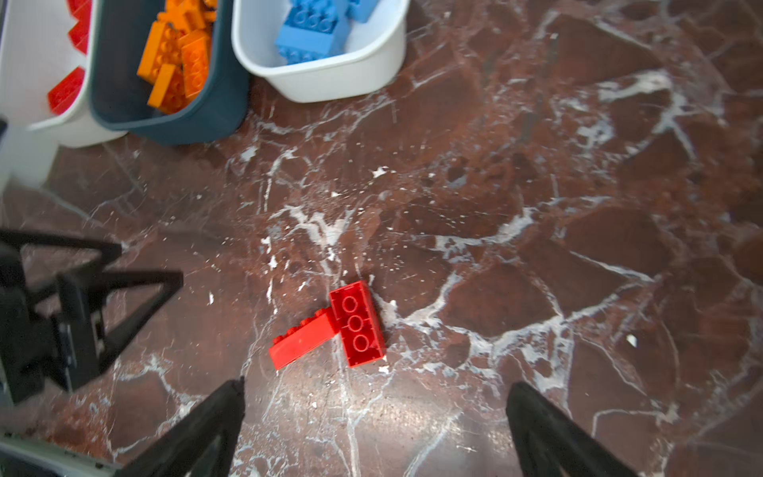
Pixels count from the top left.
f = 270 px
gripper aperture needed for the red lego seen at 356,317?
3.6 centimetres.

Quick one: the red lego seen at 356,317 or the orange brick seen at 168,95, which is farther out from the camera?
The orange brick.

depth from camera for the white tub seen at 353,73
24.2 centimetres.

